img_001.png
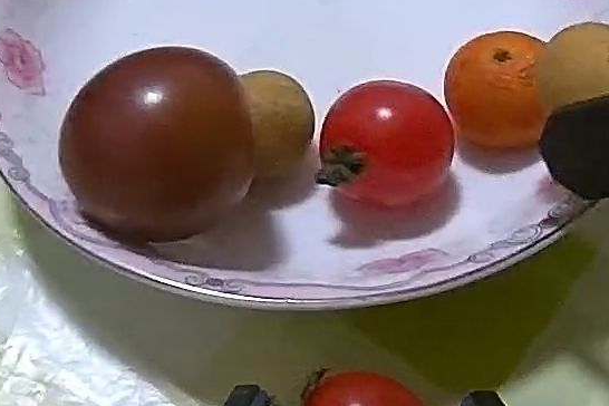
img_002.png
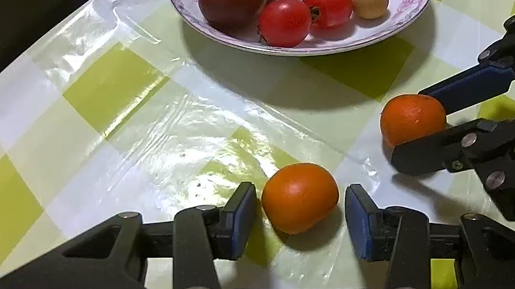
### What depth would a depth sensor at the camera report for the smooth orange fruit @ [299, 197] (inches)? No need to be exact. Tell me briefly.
About 6in from the camera.

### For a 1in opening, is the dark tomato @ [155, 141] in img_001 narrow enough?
No

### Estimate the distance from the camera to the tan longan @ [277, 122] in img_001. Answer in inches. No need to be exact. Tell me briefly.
Approximately 7in.

